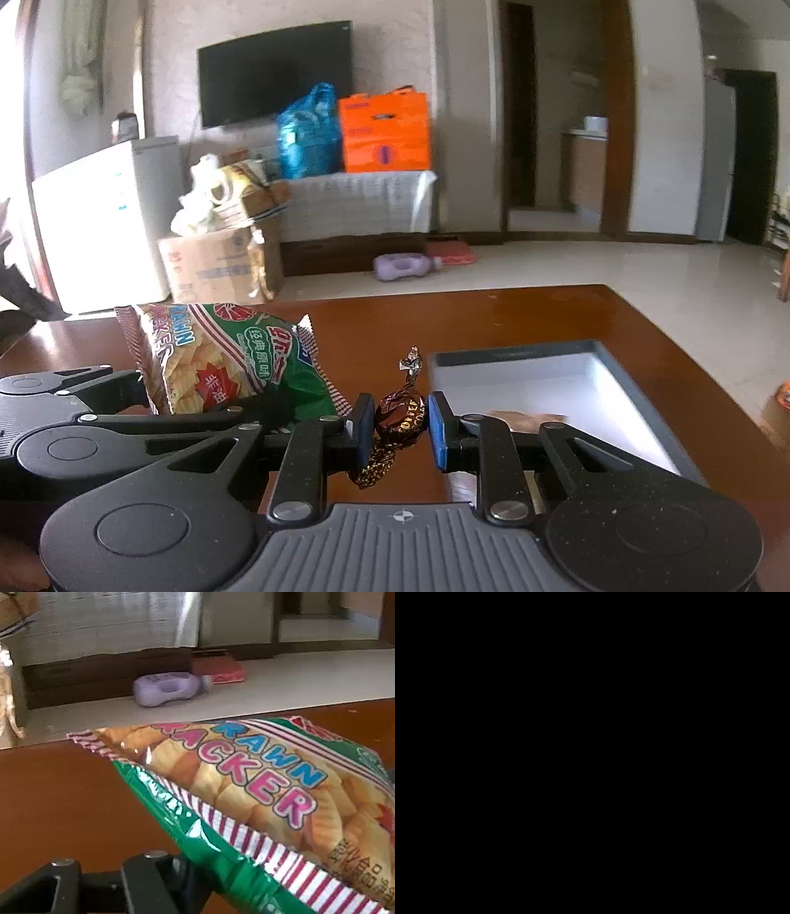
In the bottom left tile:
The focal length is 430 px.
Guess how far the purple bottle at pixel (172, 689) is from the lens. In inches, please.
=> 69.5 in
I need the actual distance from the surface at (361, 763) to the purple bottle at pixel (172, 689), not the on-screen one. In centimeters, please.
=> 166.8 cm
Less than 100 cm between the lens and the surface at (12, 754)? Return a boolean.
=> True
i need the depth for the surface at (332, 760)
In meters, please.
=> 0.121 m
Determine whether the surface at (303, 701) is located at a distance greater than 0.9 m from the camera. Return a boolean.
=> True
